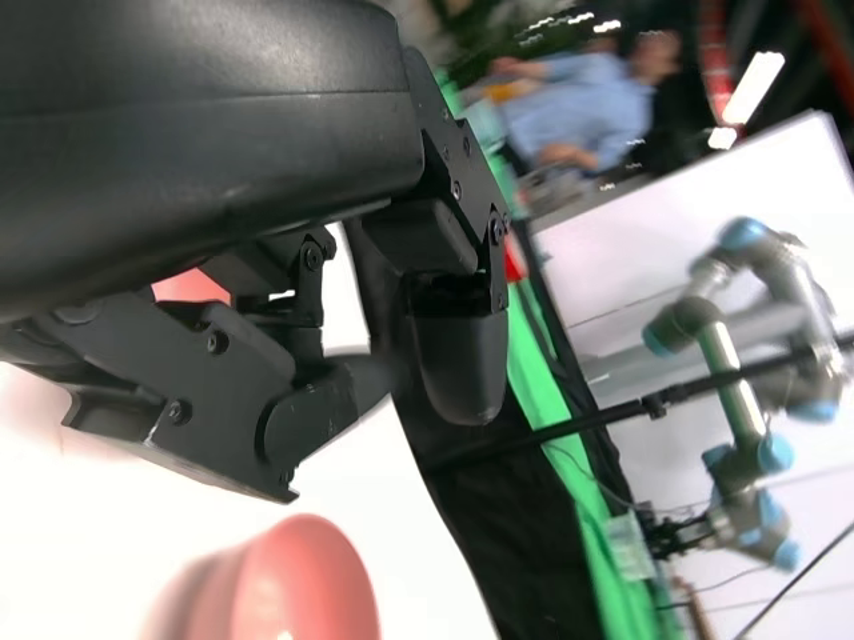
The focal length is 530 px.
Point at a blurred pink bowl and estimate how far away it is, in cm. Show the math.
Position in the image: (274, 587)
Edge pixels: (176, 576), (368, 576)
Size in the image = 368 − 176 = 192 px
True size ≈ 10.2 cm
Depth = focal length × true size ÷ size in the image = 530 × 10.2 ÷ 192 = 28.2 cm
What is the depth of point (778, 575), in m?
1.963
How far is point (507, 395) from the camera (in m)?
0.888
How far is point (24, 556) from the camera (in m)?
0.208
